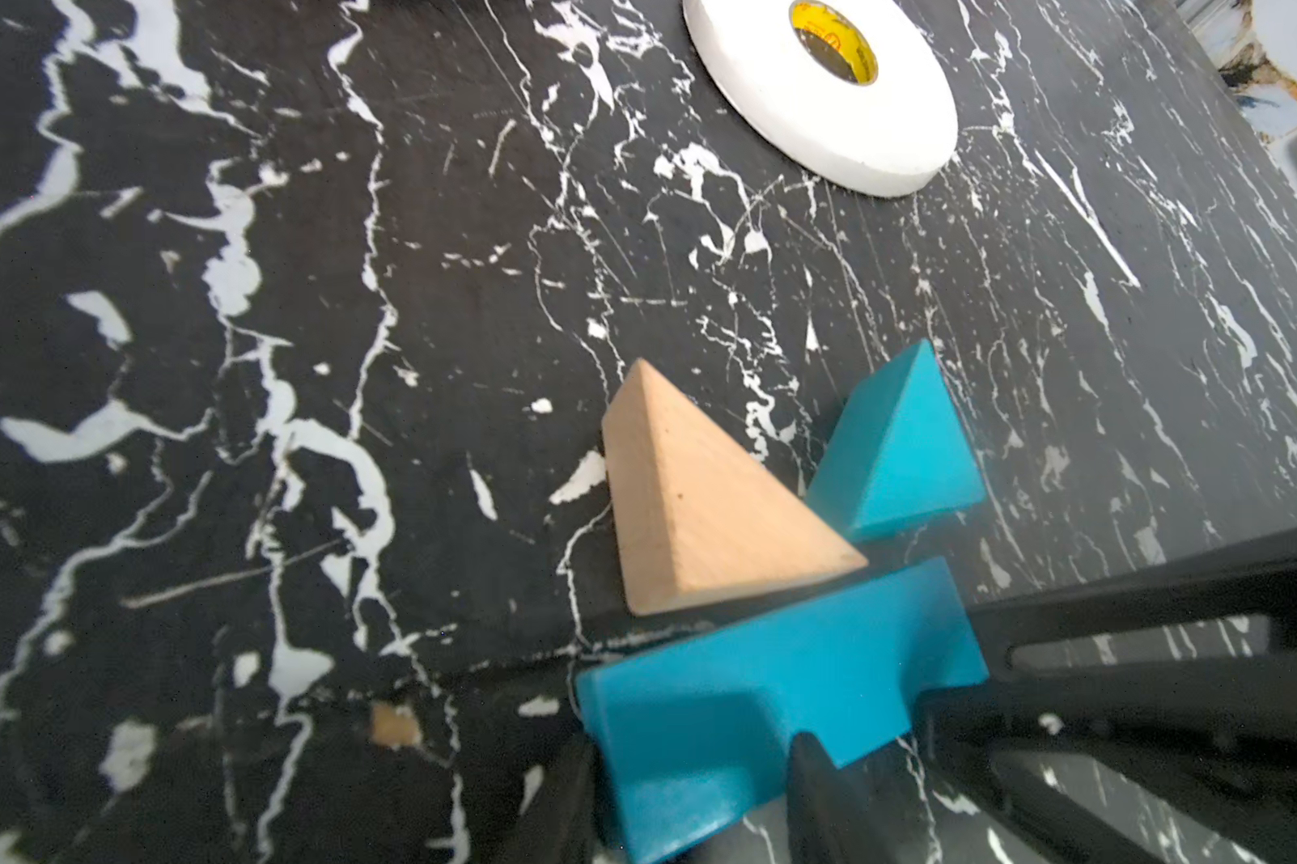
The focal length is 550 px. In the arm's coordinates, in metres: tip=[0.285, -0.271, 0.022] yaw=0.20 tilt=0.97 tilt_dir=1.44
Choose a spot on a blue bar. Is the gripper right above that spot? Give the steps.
Blue bar: at (784, 671)
Where the gripper would land: (697, 761)
Gap right in the image ≈ 0.010 m
Gap up in the image ≈ 0.013 m
Image right, in the arm's axes = (cos(yaw), sin(yaw)) = (cos(0.20), sin(0.20)) = (0.980, 0.199)
Image up, in the arm's axes = (-sin(yaw), cos(yaw)) = (-0.199, 0.980)
Move = gap right × image right + gap up × image up = 0.010 × (0.980, 0.199) + 0.013 × (-0.199, 0.980) = (0.007, 0.015) m
New position = tip + move = (0.285, -0.271) + (0.007, 0.015) = (0.292, -0.256) m
Length of the move = √(0.007² + 0.015²) = 0.017 m
Lined up (within 0.02 m)? 0.017 < 0.02, so yes
